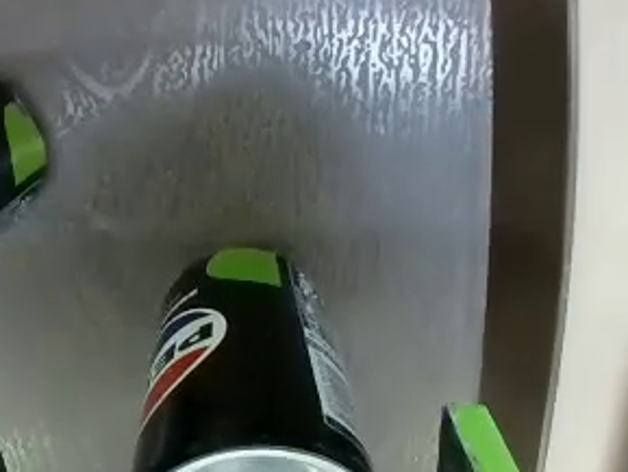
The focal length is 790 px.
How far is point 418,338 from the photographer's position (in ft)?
0.849

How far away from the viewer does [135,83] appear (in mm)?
227

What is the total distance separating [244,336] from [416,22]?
0.359ft

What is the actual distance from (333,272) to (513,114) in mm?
75

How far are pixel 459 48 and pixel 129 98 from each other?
0.330 feet

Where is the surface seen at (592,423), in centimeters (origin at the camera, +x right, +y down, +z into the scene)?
(10.5, 6.9, 27.8)

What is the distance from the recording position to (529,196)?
0.238m

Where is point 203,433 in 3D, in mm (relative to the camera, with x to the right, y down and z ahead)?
(-19, 36, 139)

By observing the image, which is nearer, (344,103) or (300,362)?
(300,362)

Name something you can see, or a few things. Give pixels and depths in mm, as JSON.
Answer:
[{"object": "can", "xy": [250, 423], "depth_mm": 139}]

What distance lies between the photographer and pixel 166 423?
0.495 feet

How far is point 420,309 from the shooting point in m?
0.256

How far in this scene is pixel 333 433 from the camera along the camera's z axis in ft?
0.473

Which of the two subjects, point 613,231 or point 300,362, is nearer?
point 300,362

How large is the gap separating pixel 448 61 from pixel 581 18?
0.154 ft

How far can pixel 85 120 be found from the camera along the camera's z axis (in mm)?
229

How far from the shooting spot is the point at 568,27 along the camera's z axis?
0.208m

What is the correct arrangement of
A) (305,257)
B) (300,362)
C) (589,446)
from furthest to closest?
(589,446), (305,257), (300,362)
